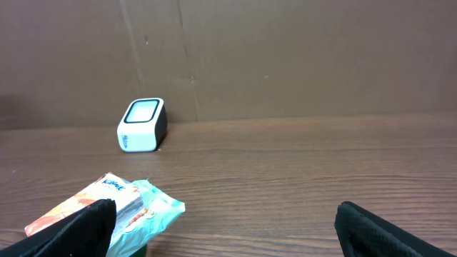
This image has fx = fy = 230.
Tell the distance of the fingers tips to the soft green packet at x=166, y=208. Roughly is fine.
Something like 0.13 m.

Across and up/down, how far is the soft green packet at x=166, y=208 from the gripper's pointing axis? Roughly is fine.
Move 0.05 m to the left and 0.08 m down.

